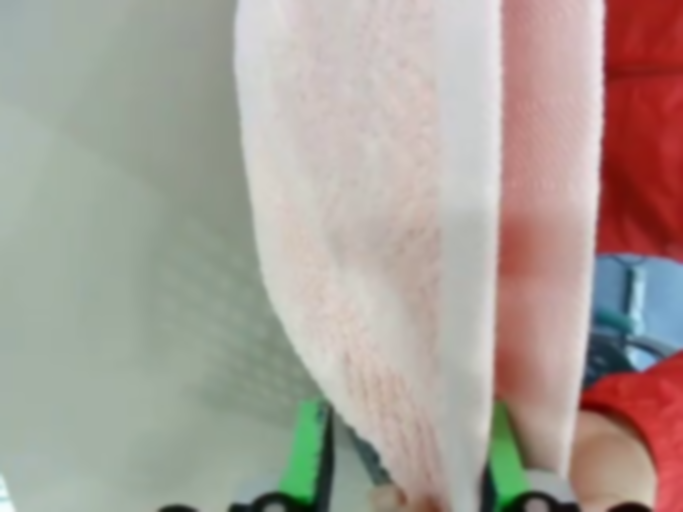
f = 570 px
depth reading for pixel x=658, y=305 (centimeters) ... 210.1
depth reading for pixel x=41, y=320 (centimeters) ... 46.4
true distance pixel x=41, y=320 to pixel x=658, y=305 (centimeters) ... 227.4
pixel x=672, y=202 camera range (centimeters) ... 43.9
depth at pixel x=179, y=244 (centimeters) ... 49.6
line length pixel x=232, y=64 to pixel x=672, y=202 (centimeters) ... 40.5
